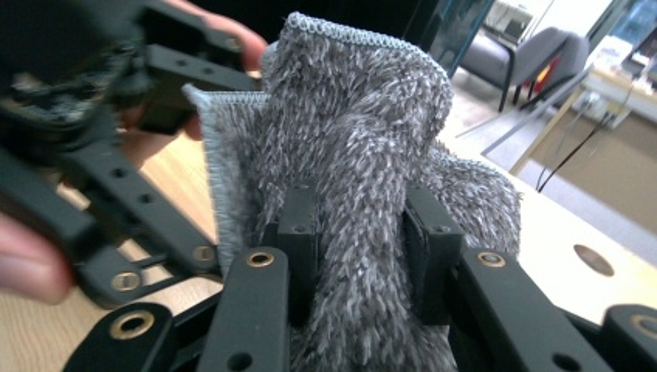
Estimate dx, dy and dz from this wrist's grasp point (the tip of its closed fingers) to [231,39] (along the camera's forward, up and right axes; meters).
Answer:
(0.029, 0.068, -0.049)

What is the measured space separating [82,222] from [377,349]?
0.075 metres

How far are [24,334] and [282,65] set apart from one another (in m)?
0.206

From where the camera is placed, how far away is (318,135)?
0.098 meters

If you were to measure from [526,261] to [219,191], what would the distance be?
1.233 feet

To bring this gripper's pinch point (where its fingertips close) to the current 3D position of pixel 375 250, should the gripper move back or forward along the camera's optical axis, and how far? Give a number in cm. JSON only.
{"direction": "back", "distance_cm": 3.7}

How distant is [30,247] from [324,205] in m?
0.070

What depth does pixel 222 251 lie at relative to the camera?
0.095 m

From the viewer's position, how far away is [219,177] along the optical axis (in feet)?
0.314

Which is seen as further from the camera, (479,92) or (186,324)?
(479,92)

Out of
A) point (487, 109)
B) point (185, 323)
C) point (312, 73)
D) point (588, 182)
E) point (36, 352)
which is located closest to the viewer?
point (185, 323)

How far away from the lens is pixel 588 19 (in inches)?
128.85

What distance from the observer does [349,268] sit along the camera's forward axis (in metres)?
0.073

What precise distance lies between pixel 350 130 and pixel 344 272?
3.7cm

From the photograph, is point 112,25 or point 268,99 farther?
point 268,99

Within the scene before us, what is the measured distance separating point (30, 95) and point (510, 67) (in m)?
3.085

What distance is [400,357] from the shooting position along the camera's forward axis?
2.75 inches

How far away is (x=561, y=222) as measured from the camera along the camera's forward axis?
0.457m

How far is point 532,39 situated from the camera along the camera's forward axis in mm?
2708

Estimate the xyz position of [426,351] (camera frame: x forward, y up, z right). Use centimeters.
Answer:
(7.4, -3.6, 2.2)

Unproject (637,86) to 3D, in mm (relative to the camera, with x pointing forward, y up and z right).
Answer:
(1242, 370, 1150)

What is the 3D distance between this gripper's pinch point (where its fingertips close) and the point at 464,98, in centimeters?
304.1

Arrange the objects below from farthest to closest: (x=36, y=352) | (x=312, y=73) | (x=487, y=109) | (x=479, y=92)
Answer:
(x=479, y=92)
(x=487, y=109)
(x=36, y=352)
(x=312, y=73)

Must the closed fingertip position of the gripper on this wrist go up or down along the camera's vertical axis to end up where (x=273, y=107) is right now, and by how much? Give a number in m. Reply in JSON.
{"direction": "up", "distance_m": 0.030}

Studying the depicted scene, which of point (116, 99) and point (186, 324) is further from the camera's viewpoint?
point (116, 99)

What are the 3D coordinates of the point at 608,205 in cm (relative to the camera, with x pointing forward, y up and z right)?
(133.1, -7.8, 111.8)

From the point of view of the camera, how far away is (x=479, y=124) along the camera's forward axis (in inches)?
96.03
